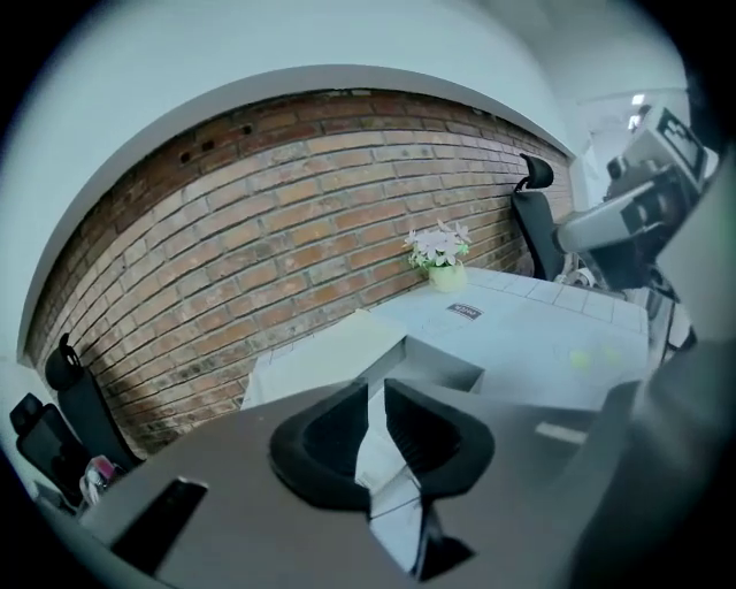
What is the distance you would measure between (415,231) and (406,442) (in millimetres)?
575

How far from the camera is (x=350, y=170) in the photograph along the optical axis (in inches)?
17.32

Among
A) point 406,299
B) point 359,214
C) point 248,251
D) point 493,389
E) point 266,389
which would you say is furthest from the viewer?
point 406,299

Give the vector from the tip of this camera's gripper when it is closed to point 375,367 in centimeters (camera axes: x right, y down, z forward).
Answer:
(0.0, 6.1, 14.7)

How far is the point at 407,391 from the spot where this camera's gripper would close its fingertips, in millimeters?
24

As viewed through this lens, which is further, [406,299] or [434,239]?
[406,299]

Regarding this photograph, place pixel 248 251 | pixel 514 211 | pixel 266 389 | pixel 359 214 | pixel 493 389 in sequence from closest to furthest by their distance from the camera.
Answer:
pixel 493 389 → pixel 266 389 → pixel 248 251 → pixel 359 214 → pixel 514 211

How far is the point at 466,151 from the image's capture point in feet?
1.815

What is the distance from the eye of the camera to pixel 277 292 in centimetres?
45.2

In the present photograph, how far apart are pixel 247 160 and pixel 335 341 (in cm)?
51.6

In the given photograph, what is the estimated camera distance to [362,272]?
20.69 inches

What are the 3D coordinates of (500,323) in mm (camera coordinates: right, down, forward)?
(265, 61, 303)

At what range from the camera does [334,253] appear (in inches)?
19.01

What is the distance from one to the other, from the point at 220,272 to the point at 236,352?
247 millimetres

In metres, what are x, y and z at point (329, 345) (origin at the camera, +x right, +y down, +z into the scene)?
(-0.071, 0.090, 0.289)

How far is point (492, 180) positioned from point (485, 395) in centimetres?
91.2

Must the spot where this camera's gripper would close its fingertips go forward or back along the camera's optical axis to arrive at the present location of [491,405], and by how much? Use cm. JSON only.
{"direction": "back", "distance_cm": 5.1}

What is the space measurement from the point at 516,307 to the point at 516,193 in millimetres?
677

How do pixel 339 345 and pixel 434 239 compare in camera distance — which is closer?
pixel 339 345

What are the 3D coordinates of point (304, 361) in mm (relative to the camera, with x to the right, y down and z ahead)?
(-108, 111, 263)

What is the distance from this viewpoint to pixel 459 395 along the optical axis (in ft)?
0.248

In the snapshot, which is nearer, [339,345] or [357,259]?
[339,345]

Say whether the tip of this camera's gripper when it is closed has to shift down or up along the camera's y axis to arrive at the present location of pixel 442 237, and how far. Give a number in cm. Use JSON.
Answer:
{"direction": "up", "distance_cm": 20.5}

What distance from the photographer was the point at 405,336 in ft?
0.897

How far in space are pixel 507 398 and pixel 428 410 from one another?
20.8cm

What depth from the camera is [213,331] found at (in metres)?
0.405

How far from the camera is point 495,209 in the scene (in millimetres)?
672
